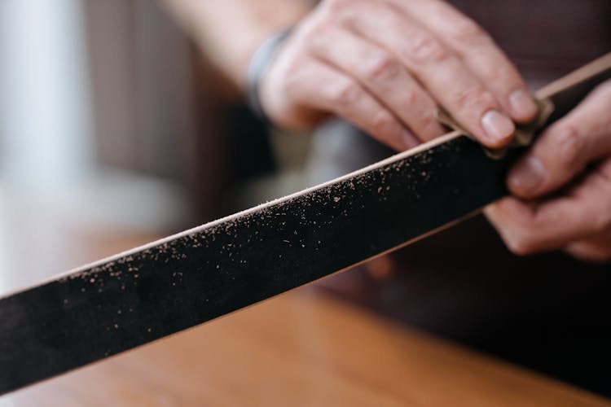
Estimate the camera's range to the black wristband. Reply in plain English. Somewhere near 51 centimetres.
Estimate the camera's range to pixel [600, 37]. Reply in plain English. Somewhere near 51 centimetres.
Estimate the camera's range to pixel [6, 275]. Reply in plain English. Somewhere near 55 centimetres.
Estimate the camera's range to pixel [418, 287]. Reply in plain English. Somewhere near 54 centimetres.
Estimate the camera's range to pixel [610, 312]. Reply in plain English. Somewhere near 50 centimetres.
